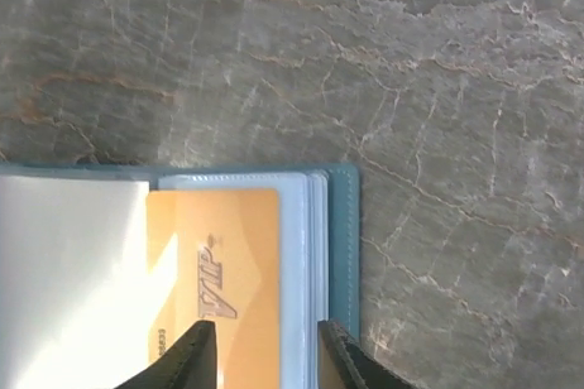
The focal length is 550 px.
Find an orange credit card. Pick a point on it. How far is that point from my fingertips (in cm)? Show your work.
Where the fingertips would meet: at (267, 331), depth ≈ 14.9 cm
Orange credit card: at (212, 227), depth ≈ 21.6 cm
Forward = object depth - fingertip depth = 21.6 - 14.9 = 6.7 cm
Right of the fingertips ≈ -2.2 cm
Down from the fingertips ≈ -3.3 cm
Distance = √(forward² + right² + down²) = √(6.7² + (-2.2)² + (-3.3)²) = 7.8 cm
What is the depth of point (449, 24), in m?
0.221
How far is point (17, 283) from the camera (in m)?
0.213
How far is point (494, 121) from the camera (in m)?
0.220
